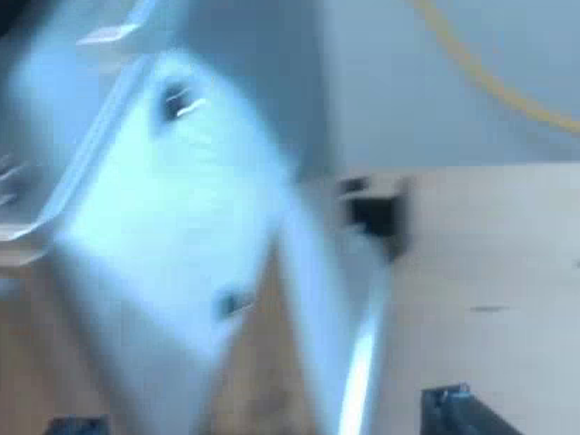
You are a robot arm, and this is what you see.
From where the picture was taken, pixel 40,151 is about 17.5 cm away.
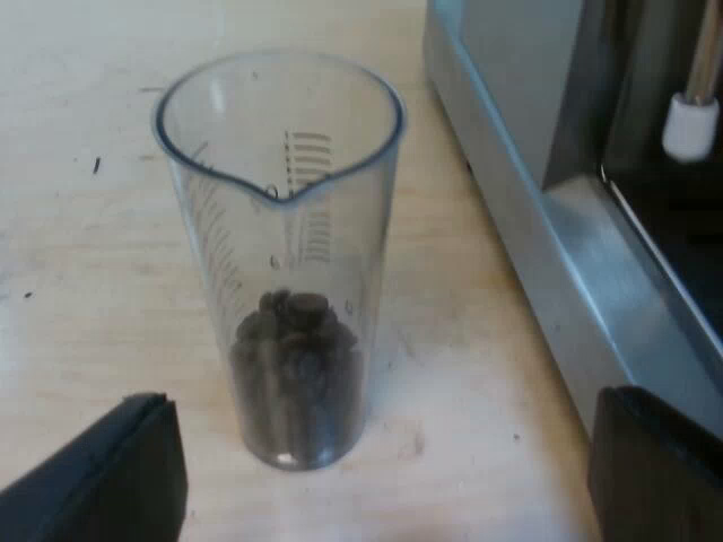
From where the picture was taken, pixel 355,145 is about 16.0 cm away.
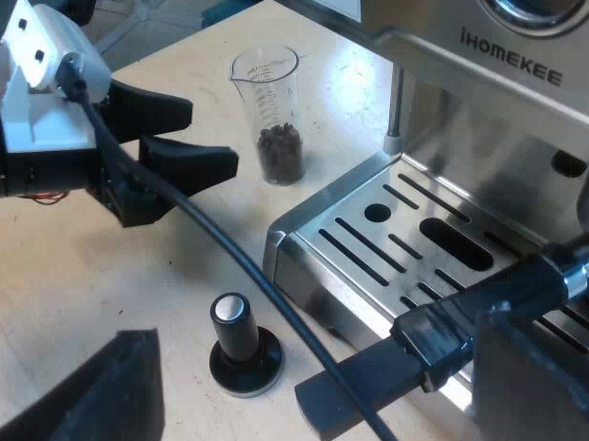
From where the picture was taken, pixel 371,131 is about 55.7 cm away.
